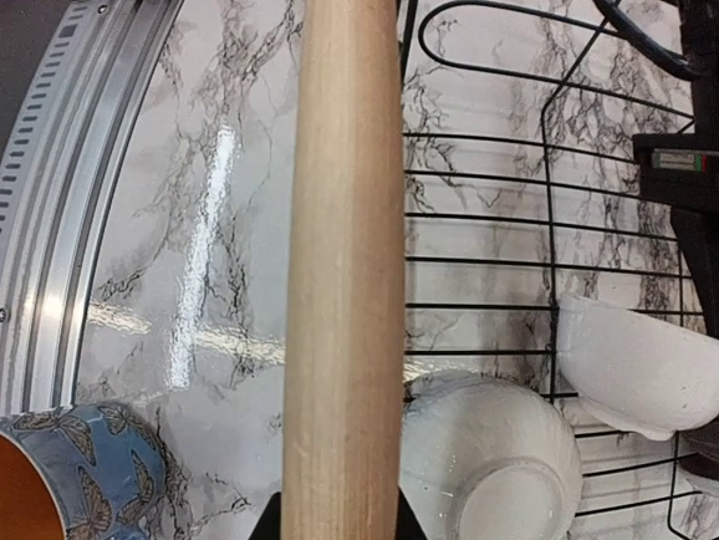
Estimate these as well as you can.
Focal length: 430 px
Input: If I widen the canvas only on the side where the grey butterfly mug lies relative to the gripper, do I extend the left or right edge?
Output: Left
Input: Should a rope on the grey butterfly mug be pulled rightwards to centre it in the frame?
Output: Yes
